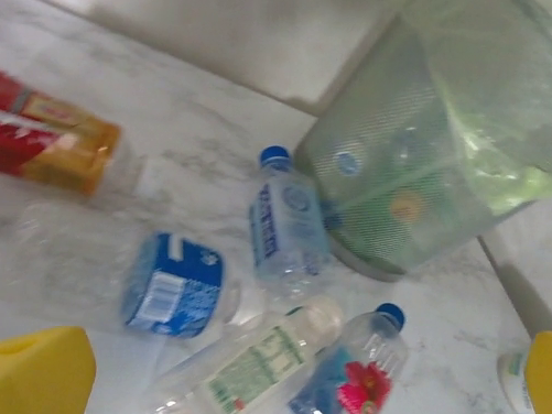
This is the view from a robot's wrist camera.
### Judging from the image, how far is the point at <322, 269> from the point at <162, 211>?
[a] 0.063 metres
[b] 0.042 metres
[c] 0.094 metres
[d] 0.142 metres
d

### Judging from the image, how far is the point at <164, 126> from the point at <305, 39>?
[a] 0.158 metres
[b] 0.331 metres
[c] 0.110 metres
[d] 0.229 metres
d

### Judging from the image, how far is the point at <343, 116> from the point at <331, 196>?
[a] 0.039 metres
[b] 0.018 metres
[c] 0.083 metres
c

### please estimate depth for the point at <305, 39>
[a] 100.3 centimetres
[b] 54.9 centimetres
b

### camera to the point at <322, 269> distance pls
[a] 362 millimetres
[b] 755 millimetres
a

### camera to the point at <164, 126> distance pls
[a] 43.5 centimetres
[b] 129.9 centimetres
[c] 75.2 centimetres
a

